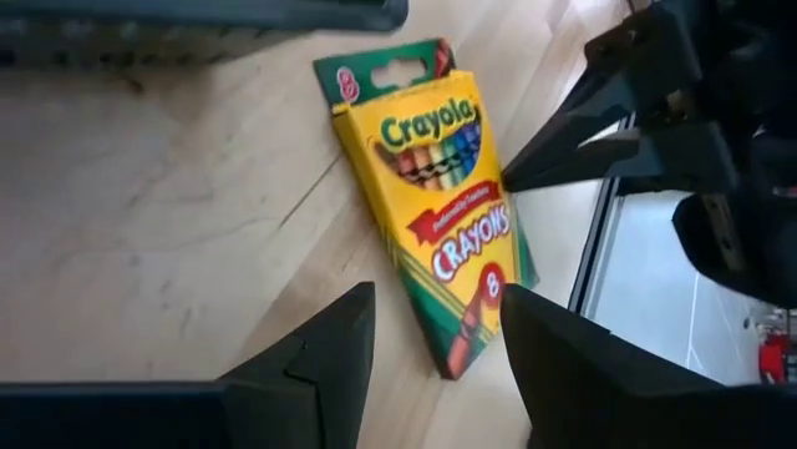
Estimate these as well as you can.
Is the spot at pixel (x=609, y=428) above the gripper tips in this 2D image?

no

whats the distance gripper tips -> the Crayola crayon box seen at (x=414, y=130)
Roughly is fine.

2 in

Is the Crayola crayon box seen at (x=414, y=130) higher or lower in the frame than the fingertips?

higher

